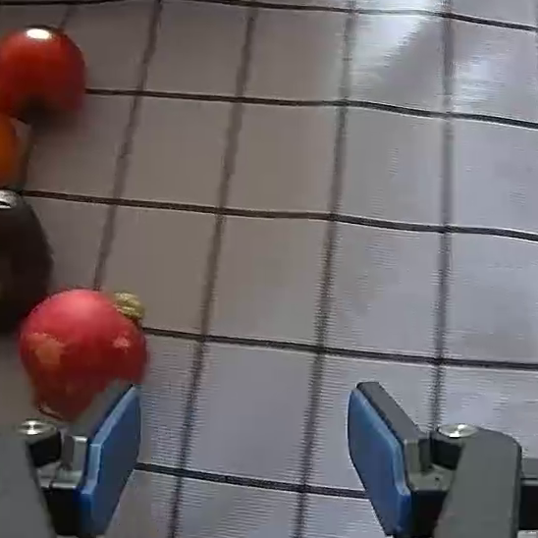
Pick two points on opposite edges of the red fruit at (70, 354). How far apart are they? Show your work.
True size ≈ 3.5 cm
Endpoints: (24, 370), (144, 331)
Size in the image = sqrt((144 - 24)^2 + (370 - 331)^2) = 126 px
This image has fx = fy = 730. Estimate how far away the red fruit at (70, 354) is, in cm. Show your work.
Distance from the camera = focal length * true size / size in the image = 730 * 3.5 / 126 = 20.3 cm
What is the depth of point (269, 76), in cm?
25.1
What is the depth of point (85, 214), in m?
0.239
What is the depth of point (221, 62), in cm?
25.6
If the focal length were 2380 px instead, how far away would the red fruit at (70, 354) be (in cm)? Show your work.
Distance from the camera = focal length * true size / size in the image = 2380 * 3.5 / 126 = 66.1 cm
